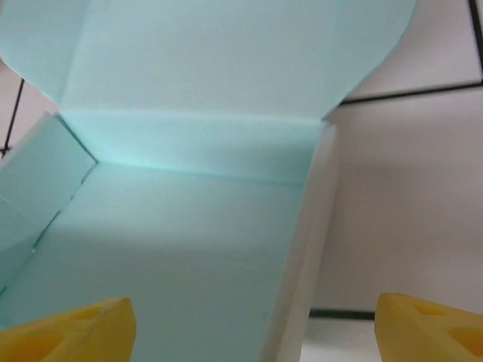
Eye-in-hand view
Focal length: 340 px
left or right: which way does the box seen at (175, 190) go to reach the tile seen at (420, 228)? right
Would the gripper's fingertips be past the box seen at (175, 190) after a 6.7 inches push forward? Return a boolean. True
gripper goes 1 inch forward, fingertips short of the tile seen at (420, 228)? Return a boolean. True
